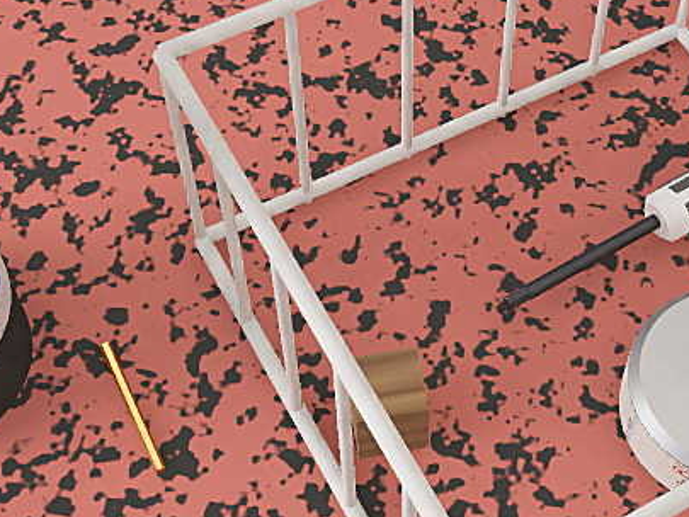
From the viewpoint of this photo, the point at (325, 330) is 0.45 m away.
From the viewpoint of this photo, the screwdriver at (664, 216) is 0.60 m away.
From the viewpoint of this photo, the point at (436, 131) is 0.64 m away.
From the viewpoint of this photo, the block at (397, 398) is 0.55 m away.
From the viewpoint of this photo, the point at (492, 204) is 0.63 m away.
From the viewpoint of this photo, the point at (55, 94) is 0.67 m away.
